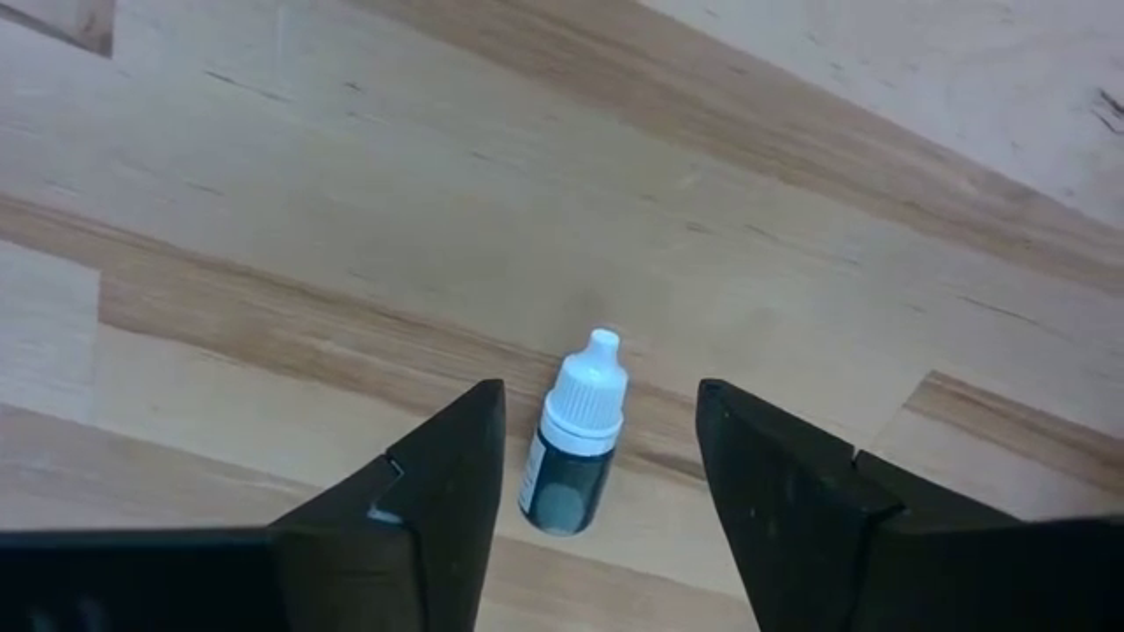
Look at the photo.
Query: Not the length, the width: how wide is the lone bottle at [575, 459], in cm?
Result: 1.8 centimetres
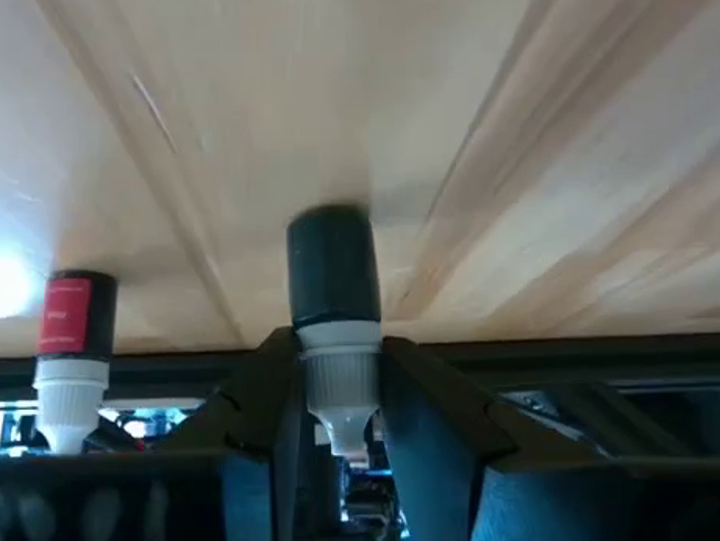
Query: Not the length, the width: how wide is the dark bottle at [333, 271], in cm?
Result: 1.6 centimetres
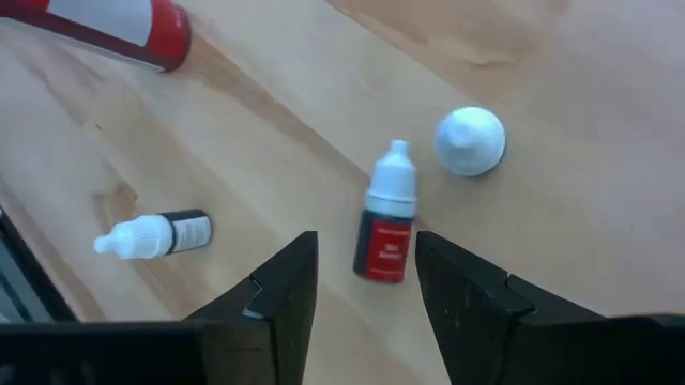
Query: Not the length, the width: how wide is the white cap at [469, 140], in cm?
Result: 2.1 centimetres
